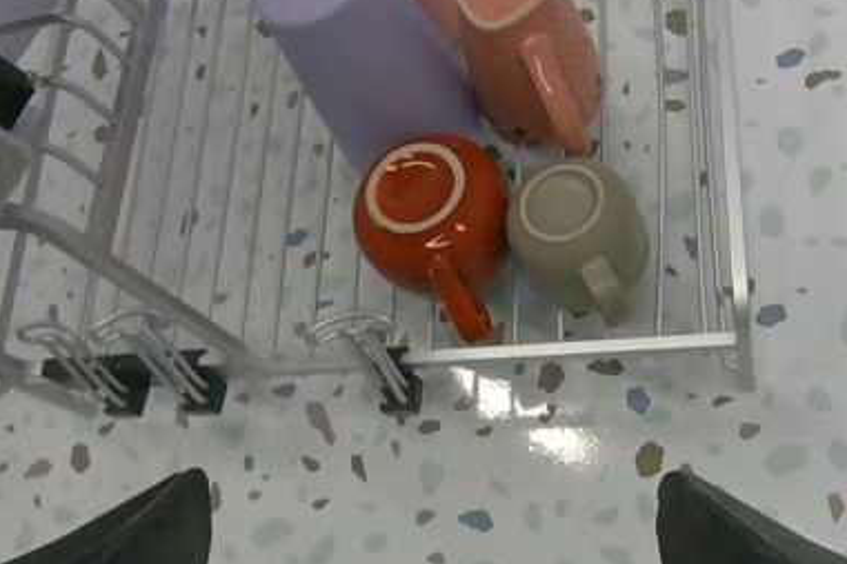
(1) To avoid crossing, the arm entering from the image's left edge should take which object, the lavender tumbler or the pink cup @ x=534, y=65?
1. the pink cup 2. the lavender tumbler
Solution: 2
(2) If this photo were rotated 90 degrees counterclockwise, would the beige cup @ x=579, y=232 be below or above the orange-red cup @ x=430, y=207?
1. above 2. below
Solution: 1
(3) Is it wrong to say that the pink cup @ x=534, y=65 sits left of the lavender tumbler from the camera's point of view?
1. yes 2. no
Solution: 1
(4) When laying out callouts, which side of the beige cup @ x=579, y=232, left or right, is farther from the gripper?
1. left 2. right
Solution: 2
